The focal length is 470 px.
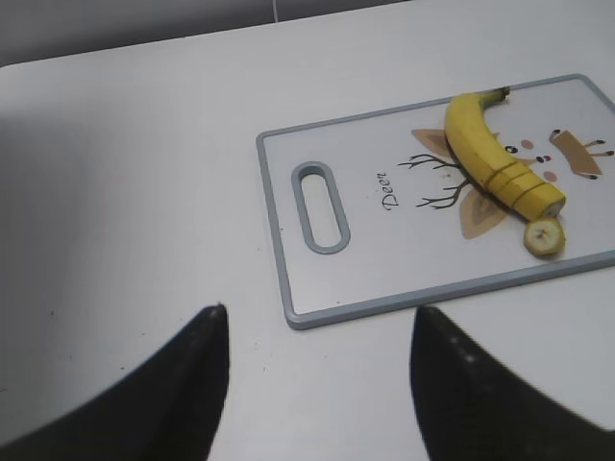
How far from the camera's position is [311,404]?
12.56 inches

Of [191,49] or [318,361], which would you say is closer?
[318,361]

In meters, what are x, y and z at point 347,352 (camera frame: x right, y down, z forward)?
(0.028, 0.099, 0.339)

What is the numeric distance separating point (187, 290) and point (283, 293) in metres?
0.079

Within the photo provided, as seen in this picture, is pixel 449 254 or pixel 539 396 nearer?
pixel 539 396

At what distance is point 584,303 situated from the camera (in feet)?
1.155

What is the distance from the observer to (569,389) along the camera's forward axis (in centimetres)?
31.4

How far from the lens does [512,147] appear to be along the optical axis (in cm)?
44.6

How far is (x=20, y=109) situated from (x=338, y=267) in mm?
420

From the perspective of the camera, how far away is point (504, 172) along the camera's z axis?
38.9 centimetres

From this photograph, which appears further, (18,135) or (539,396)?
(18,135)

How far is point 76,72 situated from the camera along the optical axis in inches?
22.75

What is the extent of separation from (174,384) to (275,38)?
0.569 metres

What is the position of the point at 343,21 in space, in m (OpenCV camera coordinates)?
(0.046, -0.246, 0.605)

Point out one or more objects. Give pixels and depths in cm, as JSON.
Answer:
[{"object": "bare white counter", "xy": [125, 192], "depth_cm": 45.1}]

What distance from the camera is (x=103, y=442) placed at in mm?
65

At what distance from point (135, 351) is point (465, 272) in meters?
0.256

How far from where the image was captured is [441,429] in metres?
0.096
